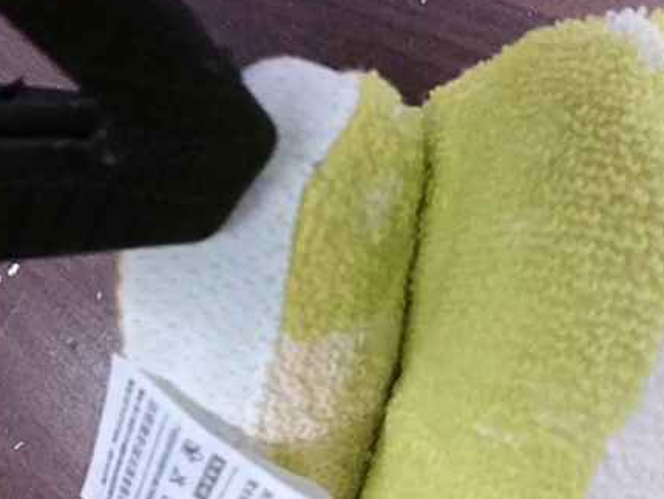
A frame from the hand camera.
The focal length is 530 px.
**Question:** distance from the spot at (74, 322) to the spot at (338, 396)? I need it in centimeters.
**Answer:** 9.5 centimeters

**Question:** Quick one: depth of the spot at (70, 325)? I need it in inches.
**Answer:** 5.0 inches

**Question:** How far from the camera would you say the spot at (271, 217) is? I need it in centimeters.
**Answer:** 5.5 centimeters

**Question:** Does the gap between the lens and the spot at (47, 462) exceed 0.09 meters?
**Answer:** Yes

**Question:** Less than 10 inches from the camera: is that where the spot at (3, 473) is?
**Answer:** Yes

